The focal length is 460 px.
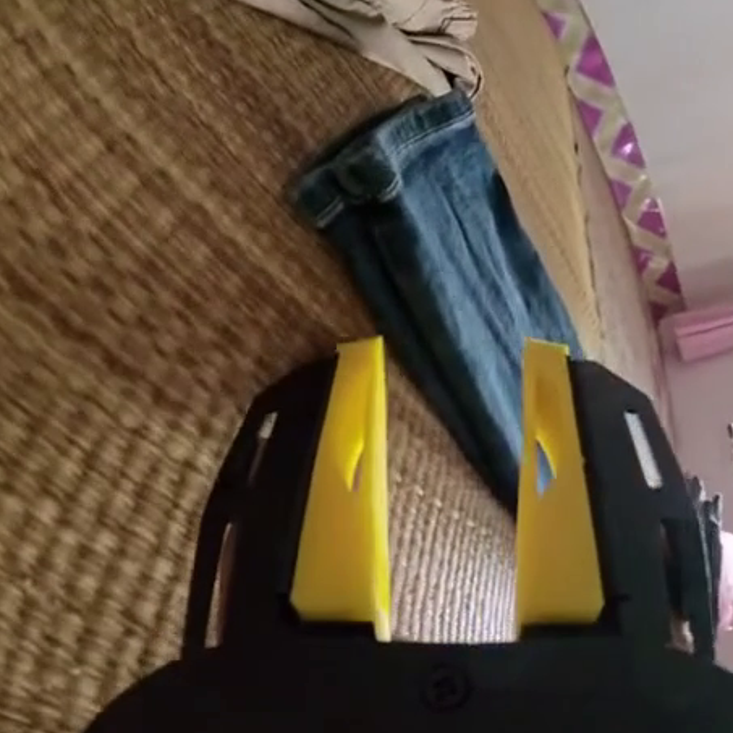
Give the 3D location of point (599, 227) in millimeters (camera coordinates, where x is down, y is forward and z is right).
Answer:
(-388, 1117, 639)

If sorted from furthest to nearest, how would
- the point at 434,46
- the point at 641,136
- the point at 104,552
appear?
the point at 641,136 > the point at 434,46 > the point at 104,552

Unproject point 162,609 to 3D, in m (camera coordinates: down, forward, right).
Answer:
(0.074, 0.126, -0.065)

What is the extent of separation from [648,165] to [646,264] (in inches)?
25.18

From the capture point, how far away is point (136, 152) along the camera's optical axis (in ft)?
0.491

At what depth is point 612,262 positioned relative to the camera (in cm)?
121.0

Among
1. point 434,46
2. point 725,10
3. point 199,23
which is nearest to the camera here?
point 199,23

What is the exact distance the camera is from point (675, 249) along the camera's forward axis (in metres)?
2.130

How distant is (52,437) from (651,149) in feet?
8.029

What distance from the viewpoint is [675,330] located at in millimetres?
2223

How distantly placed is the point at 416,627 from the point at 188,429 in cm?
14.3

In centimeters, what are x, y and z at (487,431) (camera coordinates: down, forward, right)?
(3.9, 26.2, 7.1)

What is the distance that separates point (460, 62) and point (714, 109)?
2088 mm

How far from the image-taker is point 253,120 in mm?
196

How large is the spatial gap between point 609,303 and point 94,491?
104.9 centimetres

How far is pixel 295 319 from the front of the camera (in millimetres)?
195

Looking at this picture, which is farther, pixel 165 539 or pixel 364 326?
pixel 364 326

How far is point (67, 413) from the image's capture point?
0.394 feet

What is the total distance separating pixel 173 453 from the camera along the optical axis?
0.470ft

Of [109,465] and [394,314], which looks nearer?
[109,465]

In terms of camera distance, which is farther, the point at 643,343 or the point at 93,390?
the point at 643,343

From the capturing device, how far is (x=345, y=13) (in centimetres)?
24.4

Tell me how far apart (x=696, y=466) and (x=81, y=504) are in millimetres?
2591
